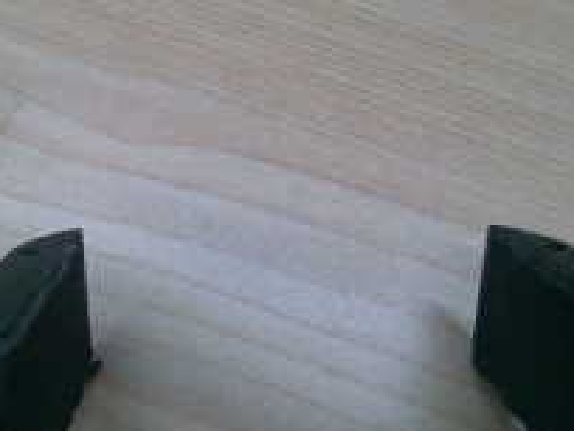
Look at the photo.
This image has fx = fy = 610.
Find the distance between pixel <66, 412> and pixel <209, 232>. (Unit: centimeters) -> It's about 4.6 centimeters.
What's the distance to pixel <66, 412> from the camera position (centimeters)? -> Its depth is about 8.0 centimeters.
Estimate the distance between the camera and pixel <164, 164>. (Unit: centimeters) -> Maybe 12.4 centimeters.
Which one is farther, camera-wise: pixel <355, 83> or pixel <564, 257>? -> Pixel <355, 83> sits farther back.
From the camera's point of view, how much farther is pixel <403, 21> than pixel <209, 232> (centimeters)? -> Roughly 3.4 centimeters farther from the camera.
